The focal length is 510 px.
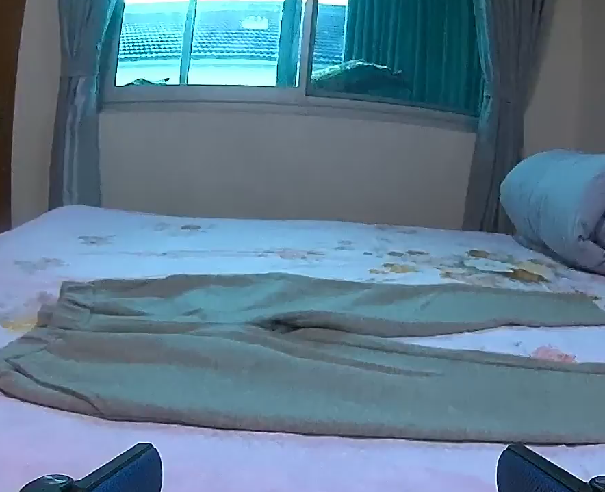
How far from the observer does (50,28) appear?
1.857 m

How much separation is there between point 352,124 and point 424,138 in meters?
0.311

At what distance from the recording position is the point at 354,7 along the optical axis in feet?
6.831

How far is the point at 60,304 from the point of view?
0.598 m

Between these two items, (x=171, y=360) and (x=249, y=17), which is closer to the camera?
(x=171, y=360)

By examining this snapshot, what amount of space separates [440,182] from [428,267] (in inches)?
46.51

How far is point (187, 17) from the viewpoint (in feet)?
6.702

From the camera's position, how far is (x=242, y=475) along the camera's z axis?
1.036 feet

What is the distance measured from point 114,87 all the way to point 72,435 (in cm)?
194.0

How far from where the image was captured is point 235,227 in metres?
1.397

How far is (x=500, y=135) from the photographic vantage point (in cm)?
200.8

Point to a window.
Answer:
(291, 4)

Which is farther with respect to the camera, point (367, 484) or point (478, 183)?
point (478, 183)

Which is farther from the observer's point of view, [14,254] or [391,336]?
[14,254]

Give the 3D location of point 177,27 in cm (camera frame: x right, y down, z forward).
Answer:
(-54.3, -96.4, 204.8)

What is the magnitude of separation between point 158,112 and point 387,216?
1.038 meters

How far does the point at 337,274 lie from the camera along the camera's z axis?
90.7 centimetres

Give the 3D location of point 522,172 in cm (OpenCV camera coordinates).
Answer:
(68.5, -25.0, 150.7)
